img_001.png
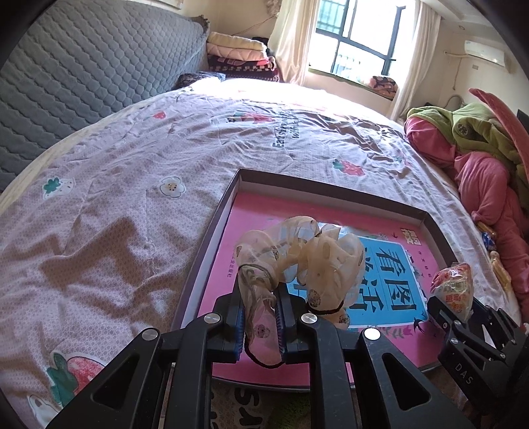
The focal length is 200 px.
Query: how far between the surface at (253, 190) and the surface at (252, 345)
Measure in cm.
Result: 19.9
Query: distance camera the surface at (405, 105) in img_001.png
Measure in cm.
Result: 186.4
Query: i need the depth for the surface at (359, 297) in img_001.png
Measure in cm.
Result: 16.4
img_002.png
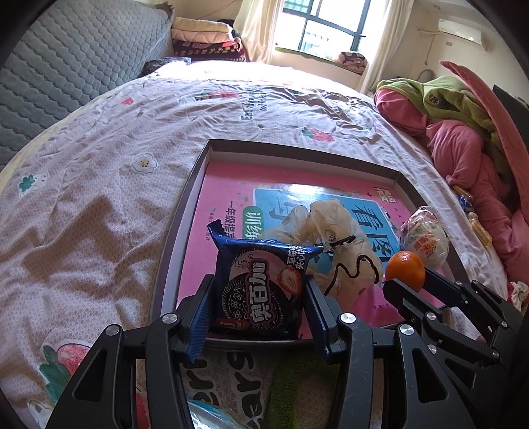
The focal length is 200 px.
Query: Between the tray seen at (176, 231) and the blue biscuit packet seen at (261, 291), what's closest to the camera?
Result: blue biscuit packet
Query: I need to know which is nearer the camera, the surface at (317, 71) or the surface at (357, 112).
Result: surface at (357, 112)
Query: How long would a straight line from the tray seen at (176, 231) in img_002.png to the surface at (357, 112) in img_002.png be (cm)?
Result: 70.8
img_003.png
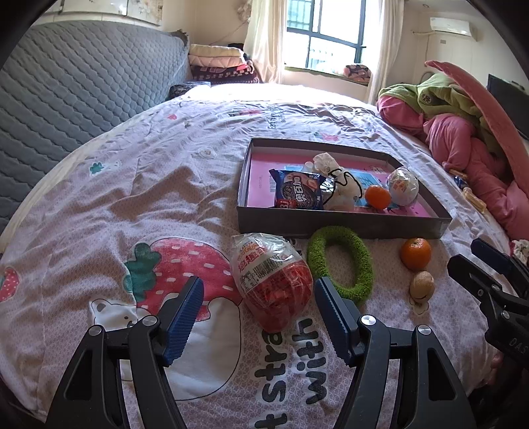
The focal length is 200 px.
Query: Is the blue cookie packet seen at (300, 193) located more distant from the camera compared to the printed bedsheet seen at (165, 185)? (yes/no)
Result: no
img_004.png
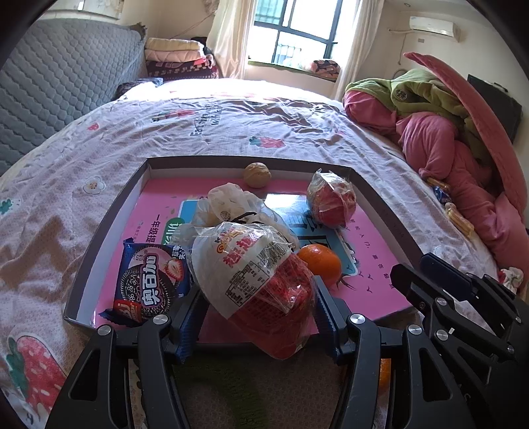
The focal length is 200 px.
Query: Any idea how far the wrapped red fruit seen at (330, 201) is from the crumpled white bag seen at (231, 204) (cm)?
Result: 9.4
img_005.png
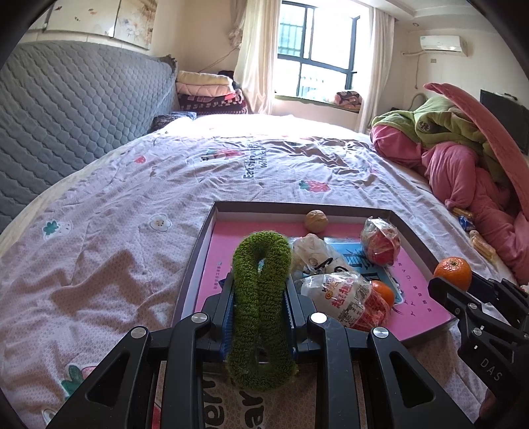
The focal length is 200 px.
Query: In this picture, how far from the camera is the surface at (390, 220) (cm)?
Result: 30.4
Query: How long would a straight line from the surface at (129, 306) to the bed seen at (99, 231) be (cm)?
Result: 14.2
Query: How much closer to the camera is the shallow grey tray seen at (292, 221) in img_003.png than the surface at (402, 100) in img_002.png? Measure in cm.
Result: 41.6
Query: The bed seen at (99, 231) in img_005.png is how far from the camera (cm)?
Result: 23.2
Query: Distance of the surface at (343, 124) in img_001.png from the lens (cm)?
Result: 54.4
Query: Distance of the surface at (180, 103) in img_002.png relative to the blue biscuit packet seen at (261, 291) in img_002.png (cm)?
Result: 43.3
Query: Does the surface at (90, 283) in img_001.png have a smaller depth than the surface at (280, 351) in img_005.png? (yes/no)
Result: no
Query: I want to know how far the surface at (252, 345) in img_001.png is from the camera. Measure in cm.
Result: 8.6
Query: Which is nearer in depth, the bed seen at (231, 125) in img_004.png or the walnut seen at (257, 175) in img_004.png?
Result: walnut
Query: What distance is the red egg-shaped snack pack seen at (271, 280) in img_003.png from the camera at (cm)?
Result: 13.0
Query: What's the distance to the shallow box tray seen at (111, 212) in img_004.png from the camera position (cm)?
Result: 15.7
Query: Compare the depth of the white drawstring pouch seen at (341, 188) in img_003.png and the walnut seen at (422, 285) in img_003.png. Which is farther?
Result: white drawstring pouch
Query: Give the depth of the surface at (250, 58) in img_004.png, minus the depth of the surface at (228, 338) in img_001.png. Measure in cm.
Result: 206.5
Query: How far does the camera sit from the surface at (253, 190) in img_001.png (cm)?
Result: 25.7
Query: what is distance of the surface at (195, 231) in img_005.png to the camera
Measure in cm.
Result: 27.1
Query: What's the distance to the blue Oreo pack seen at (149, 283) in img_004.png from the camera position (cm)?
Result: 10.8
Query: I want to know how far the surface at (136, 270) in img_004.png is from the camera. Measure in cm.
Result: 11.1
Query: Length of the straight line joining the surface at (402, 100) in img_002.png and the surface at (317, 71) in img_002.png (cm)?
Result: 204.8
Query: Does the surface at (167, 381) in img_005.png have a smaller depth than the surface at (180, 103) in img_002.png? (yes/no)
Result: yes
